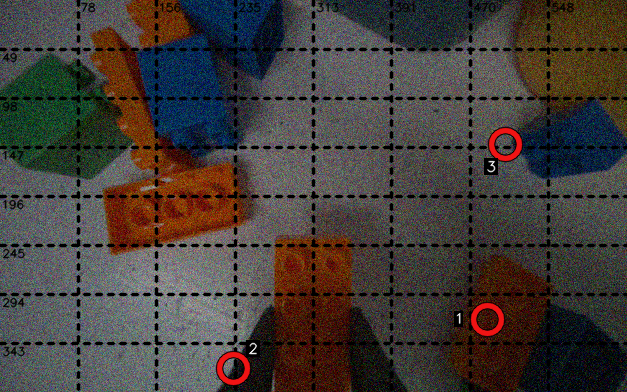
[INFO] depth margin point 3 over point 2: 7.8 cm
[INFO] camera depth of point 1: 12.2 cm
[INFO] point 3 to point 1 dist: 10.1 cm
